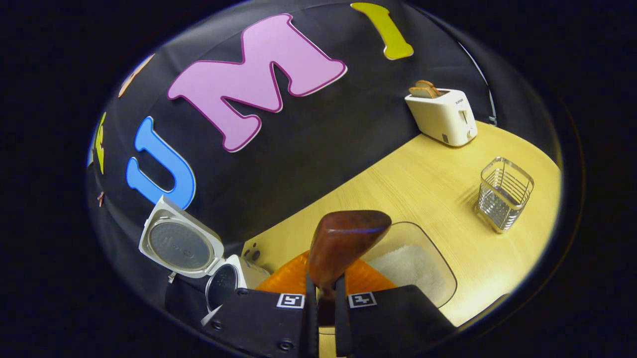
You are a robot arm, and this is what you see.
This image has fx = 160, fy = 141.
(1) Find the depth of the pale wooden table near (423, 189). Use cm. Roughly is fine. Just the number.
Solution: 34
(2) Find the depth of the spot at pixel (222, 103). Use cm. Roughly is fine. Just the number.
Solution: 26
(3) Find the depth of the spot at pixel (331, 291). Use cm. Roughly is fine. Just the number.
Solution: 8
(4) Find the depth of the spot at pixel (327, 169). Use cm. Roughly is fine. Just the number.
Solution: 48
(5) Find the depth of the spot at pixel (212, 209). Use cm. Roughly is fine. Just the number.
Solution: 43
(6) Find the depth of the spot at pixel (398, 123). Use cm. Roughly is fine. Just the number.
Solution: 44
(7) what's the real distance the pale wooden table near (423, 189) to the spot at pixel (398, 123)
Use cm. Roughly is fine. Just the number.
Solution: 26
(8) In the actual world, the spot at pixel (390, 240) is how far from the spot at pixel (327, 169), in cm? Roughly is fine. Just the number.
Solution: 29
